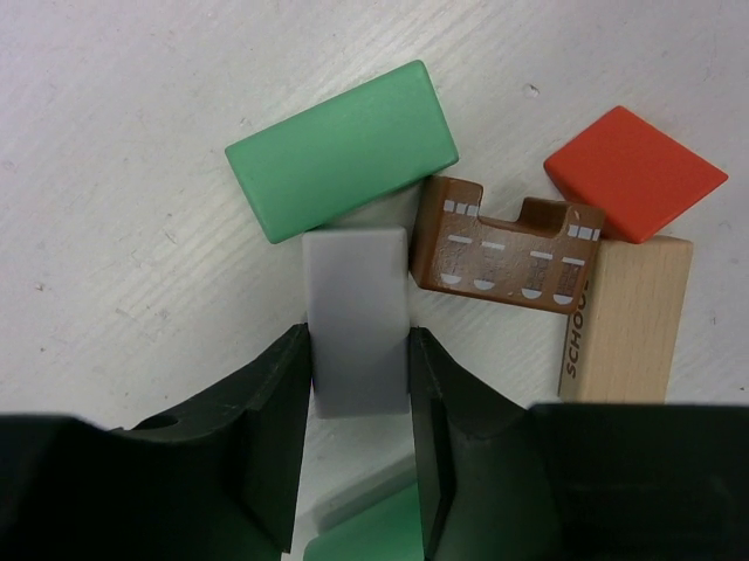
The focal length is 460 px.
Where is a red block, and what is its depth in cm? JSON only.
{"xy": [632, 172], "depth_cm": 13.1}
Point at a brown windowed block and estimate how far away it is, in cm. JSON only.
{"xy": [509, 251], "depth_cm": 12.2}
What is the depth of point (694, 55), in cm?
14.8
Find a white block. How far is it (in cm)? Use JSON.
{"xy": [357, 292], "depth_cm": 13.6}
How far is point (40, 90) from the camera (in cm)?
12.9
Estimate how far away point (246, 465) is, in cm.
8.0
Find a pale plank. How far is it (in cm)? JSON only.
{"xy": [626, 316], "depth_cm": 14.8}
